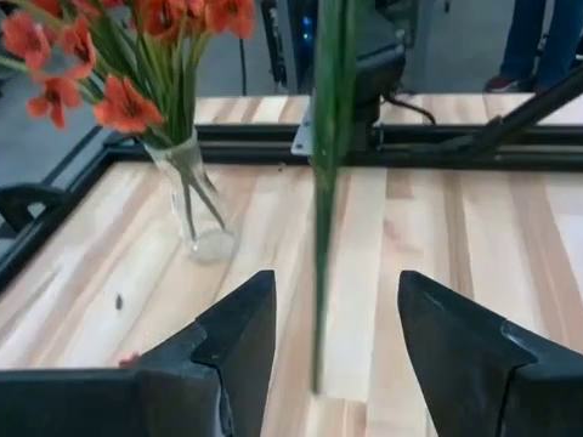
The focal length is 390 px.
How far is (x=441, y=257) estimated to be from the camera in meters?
0.392

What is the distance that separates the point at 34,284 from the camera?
443 millimetres

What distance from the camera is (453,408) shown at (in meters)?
0.076

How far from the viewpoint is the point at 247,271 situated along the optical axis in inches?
16.37

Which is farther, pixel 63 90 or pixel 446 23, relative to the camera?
pixel 446 23

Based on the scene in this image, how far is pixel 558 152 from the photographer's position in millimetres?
459

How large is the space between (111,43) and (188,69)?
0.195 ft

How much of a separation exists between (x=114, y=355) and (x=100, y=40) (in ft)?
0.882

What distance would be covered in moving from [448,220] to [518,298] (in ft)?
0.361

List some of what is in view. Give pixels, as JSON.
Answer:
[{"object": "green stem", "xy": [327, 182]}]

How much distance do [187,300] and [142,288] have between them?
2.25 inches

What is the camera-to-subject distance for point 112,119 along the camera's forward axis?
22.1 centimetres

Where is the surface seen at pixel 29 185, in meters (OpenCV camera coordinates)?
(-0.336, -0.043, 0.510)

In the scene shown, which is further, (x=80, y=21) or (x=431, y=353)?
(x=80, y=21)

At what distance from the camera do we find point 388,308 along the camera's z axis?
0.359 meters

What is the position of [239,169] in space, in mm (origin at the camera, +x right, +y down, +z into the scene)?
(-71, -68, 548)

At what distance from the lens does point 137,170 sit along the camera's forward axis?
582mm

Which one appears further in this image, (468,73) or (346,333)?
(468,73)
